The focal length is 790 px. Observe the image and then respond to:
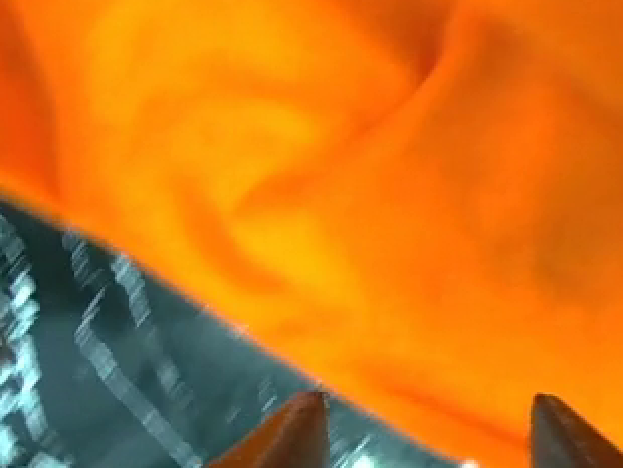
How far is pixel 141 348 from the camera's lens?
223mm

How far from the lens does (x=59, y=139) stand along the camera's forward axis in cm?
19.2

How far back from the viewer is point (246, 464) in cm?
10.6

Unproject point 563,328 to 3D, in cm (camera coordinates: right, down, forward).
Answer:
(5.1, 1.9, 15.4)

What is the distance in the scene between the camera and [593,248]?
0.467ft

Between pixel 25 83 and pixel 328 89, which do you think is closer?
pixel 328 89

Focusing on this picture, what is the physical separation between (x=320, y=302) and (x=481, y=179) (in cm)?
5.2

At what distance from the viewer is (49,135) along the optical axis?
19.2 centimetres

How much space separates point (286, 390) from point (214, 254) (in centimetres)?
4.2

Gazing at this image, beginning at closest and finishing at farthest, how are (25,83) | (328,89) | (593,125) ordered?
(593,125) → (328,89) → (25,83)

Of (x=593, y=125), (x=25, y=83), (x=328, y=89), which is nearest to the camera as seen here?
(x=593, y=125)

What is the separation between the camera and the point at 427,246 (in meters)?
0.160

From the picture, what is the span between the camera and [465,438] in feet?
0.584

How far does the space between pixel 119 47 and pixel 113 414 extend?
0.387ft

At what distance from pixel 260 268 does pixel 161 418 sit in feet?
0.242

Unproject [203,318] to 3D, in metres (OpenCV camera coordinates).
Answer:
(-0.027, 0.022, 0.207)

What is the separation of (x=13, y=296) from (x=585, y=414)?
0.543 ft

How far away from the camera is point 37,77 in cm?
18.8

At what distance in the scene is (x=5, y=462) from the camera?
28.4 centimetres

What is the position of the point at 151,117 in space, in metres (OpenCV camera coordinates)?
(-0.033, -0.024, 0.178)

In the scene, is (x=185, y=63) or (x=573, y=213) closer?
(x=573, y=213)

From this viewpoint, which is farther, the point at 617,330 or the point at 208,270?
the point at 208,270

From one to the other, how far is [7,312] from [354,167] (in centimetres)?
13.3
